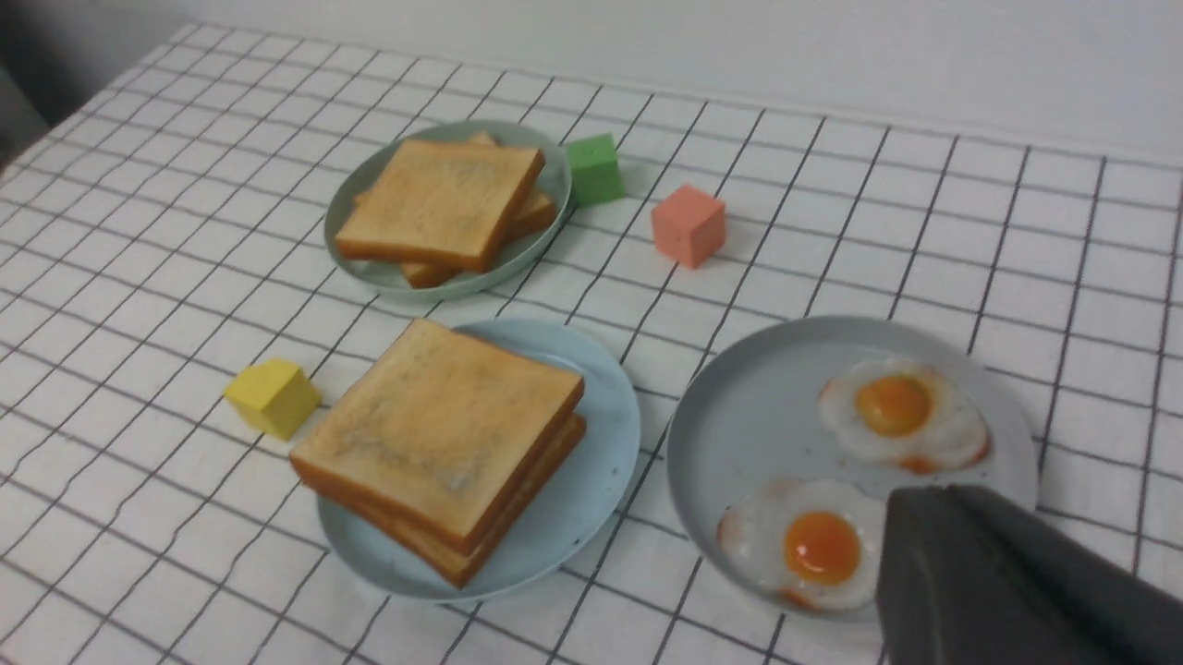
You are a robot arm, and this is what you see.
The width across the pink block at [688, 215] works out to 54 millimeters.
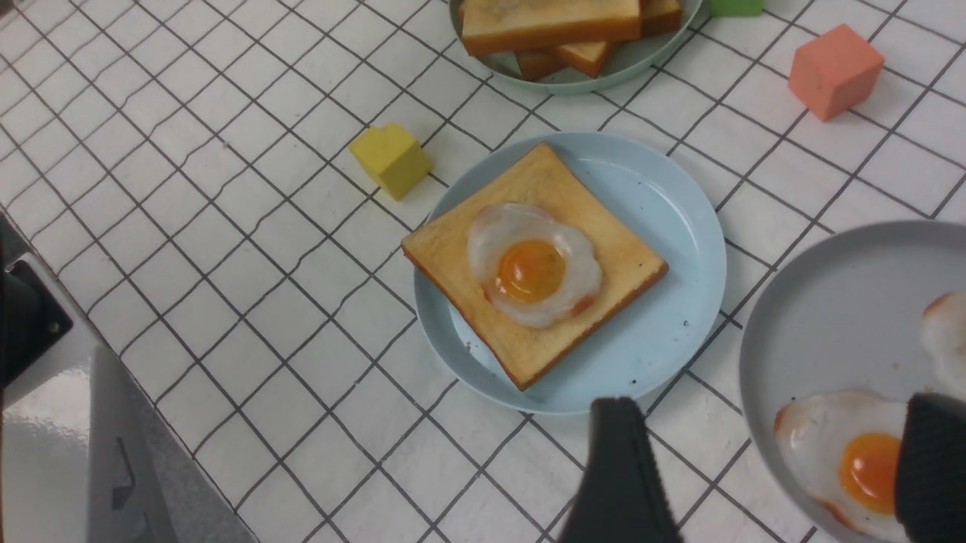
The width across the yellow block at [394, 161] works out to 50 millimeters.
